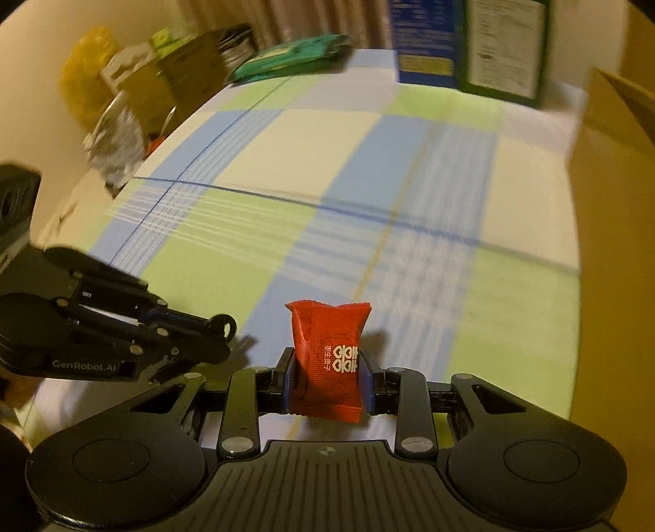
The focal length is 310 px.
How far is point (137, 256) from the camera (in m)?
0.27
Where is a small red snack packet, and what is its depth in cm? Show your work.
Pixel: (326, 331)
Edges: (324, 417), (328, 305)
Size in the image = √((328 − 324)² + (417 − 305)²) = 112 px
Actual size ≈ 5.4 cm
Distance from the camera = focal length × actual size ÷ size in the image = 310 × 5.4 ÷ 112 = 14.9 cm
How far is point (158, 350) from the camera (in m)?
0.15
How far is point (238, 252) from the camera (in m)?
0.25
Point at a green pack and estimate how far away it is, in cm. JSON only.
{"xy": [312, 54], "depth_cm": 41.0}
